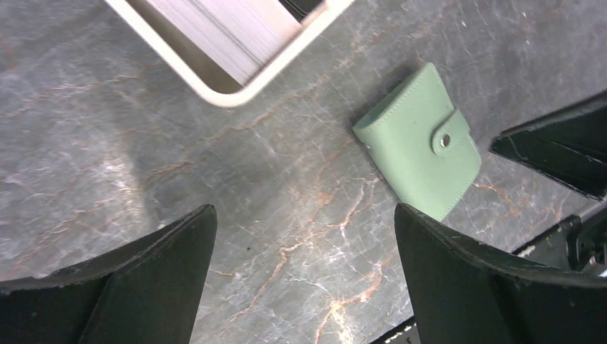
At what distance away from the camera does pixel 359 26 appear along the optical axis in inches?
8.43

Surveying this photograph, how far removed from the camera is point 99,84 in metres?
0.164

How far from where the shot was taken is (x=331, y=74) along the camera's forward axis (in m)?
0.211

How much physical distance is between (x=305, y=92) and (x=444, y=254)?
144 mm

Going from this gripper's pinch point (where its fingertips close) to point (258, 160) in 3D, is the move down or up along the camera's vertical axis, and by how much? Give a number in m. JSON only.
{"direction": "up", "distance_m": 0.026}

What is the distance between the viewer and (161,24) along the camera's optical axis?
0.123 meters

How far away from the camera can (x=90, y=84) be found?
162 mm

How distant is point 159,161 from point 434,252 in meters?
0.153

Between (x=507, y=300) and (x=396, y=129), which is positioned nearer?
(x=507, y=300)

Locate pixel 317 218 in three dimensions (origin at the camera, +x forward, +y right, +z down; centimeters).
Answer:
(22.3, 0.6, 3.2)

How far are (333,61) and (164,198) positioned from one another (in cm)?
14.0

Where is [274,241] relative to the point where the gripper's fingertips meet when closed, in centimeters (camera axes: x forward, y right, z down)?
(6.3, -2.1, 2.8)

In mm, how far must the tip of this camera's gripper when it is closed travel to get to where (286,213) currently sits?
66

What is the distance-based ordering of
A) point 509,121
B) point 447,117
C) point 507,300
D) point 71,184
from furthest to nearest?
point 509,121, point 447,117, point 71,184, point 507,300

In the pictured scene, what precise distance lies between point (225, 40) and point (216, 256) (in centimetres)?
13.1

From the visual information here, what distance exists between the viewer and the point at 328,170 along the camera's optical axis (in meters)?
0.220

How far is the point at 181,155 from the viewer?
0.183 meters

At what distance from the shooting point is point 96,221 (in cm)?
17.2

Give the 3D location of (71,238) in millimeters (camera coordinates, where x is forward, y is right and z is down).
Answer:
(168, -130, 36)

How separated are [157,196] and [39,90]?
0.077m

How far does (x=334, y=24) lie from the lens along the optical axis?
0.680ft

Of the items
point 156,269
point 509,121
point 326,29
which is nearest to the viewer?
point 156,269

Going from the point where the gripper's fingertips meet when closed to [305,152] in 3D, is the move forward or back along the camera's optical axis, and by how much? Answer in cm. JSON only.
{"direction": "forward", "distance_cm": 6.3}

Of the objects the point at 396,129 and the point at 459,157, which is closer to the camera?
the point at 396,129

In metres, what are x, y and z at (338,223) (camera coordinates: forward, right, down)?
(0.229, 0.022, 0.038)

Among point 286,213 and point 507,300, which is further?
point 286,213

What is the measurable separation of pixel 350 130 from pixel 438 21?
113mm
